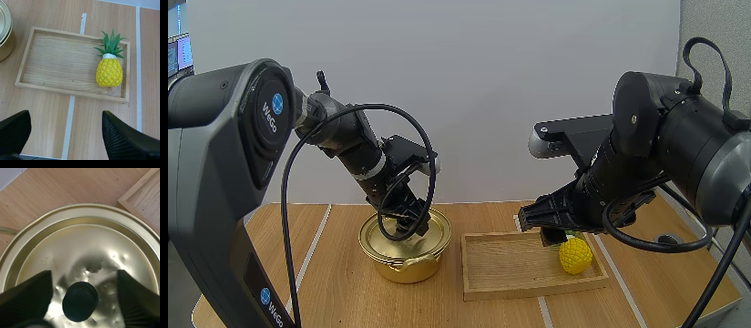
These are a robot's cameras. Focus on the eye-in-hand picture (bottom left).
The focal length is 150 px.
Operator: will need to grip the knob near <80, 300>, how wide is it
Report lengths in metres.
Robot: 0.024
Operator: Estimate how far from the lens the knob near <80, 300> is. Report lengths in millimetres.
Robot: 104
